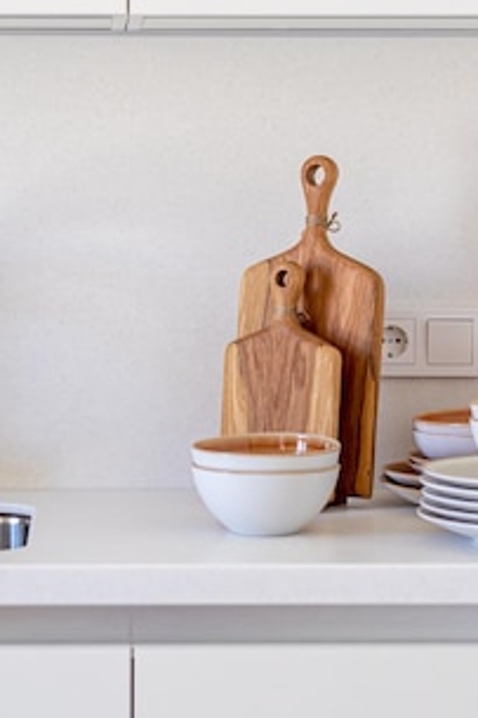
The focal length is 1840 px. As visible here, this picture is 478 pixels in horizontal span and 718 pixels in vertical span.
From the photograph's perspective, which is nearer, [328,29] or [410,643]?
[410,643]

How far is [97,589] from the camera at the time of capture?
191cm

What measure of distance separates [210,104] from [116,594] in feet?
2.59

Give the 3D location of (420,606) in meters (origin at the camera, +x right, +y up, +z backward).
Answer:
(0.19, -0.26, -1.94)

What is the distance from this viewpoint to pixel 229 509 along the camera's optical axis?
6.73ft

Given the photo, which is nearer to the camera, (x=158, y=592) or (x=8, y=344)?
(x=158, y=592)

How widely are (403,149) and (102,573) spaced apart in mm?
818

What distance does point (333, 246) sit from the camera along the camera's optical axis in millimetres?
2382

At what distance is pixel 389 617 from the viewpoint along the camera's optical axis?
195cm

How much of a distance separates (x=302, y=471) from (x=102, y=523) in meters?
0.28

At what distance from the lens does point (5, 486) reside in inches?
96.9

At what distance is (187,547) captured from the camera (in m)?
2.02

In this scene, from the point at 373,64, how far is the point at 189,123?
0.26 meters

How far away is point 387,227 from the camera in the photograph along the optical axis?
2458mm

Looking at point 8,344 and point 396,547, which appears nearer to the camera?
point 396,547

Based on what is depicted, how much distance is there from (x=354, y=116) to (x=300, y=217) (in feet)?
0.50

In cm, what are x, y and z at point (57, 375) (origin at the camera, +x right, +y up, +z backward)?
(-24, -2, -246)

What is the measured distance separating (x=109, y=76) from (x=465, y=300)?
1.84 feet

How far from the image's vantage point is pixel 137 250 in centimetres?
245

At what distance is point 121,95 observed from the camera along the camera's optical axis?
2.43 m

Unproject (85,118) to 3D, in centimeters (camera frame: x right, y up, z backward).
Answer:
(-20, 32, -243)
